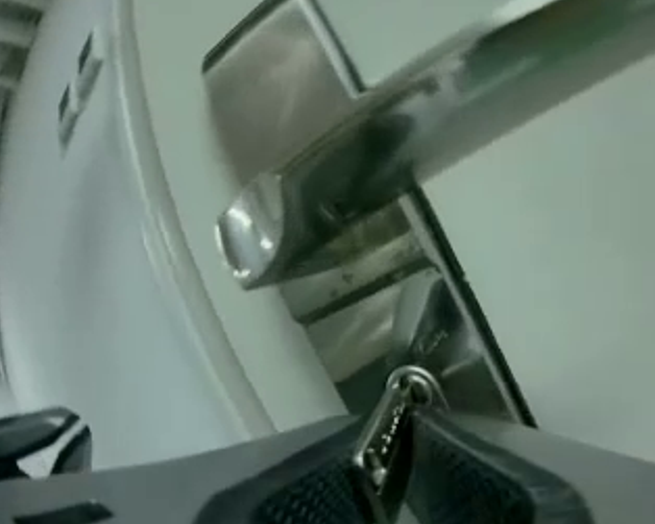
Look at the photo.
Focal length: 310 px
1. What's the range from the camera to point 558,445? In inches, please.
2.4 in from the camera.
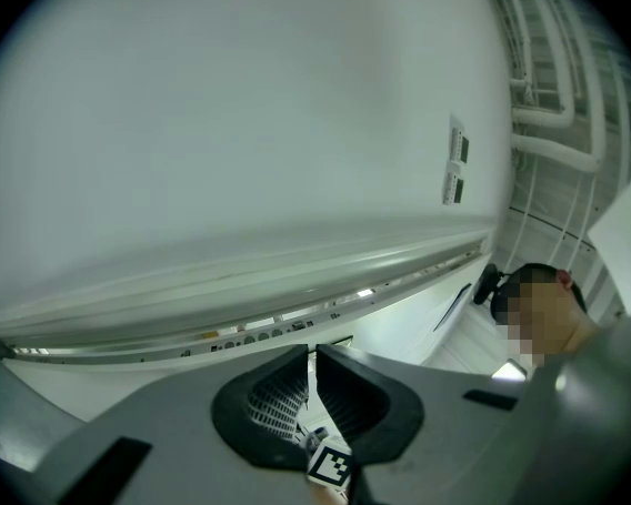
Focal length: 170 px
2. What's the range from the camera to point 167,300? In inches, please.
7.3 in from the camera.
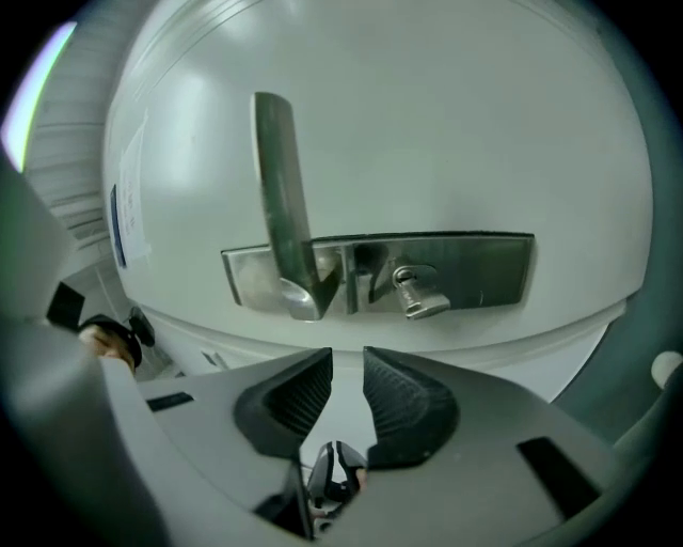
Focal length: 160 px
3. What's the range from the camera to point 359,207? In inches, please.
8.0 in from the camera.
